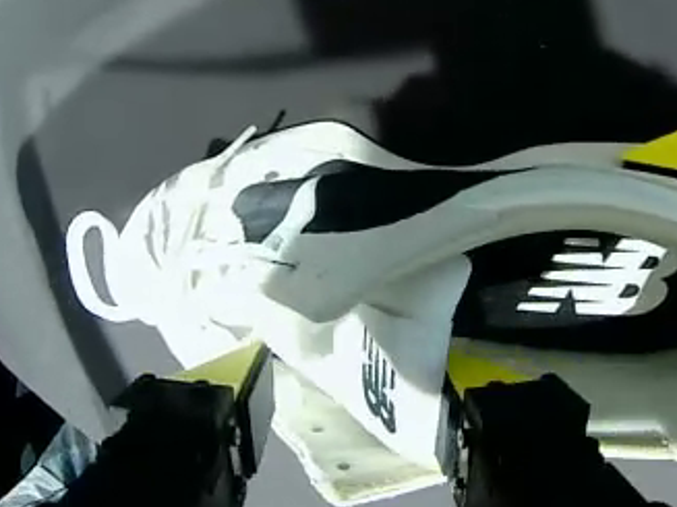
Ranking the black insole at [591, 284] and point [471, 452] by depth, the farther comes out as the black insole at [591, 284].
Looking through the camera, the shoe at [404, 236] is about ten centimetres away.
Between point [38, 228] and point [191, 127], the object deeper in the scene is point [38, 228].
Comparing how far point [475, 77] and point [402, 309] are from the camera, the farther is point [475, 77].
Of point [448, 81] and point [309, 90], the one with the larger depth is point [309, 90].
